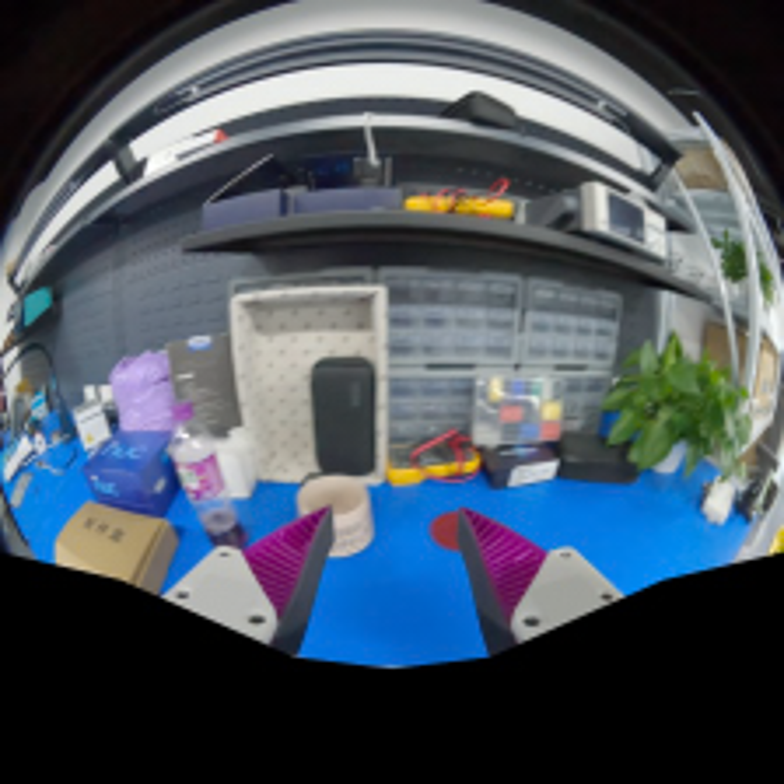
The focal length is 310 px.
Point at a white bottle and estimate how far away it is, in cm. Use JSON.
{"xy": [236, 456], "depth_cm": 46.4}
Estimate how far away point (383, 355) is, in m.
0.469
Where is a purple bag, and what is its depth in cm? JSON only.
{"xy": [148, 390], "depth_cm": 47.8}
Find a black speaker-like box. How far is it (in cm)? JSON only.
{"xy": [344, 414], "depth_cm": 50.1}
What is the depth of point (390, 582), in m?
0.344
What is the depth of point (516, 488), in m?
0.526
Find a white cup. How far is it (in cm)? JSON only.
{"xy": [348, 516], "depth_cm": 35.7}
